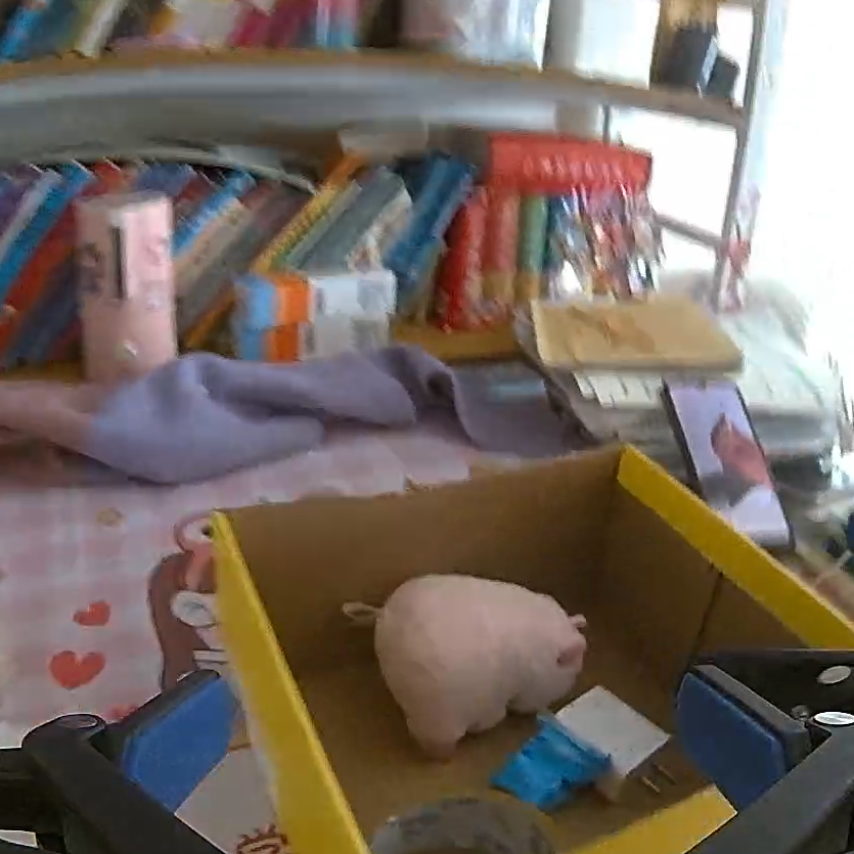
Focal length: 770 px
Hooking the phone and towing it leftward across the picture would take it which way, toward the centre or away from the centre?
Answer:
Toward the centre.
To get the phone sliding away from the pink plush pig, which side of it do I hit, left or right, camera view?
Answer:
Left.
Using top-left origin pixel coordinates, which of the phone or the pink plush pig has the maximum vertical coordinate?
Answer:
The pink plush pig.
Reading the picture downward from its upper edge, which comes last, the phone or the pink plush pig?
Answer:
The pink plush pig.
